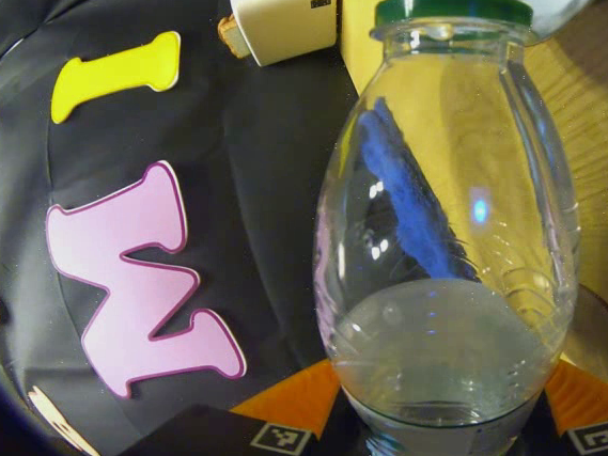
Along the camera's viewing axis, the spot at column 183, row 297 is 0.456 meters out.
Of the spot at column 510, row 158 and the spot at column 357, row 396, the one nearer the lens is the spot at column 510, row 158.
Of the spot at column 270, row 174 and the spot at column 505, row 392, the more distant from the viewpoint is the spot at column 270, row 174.
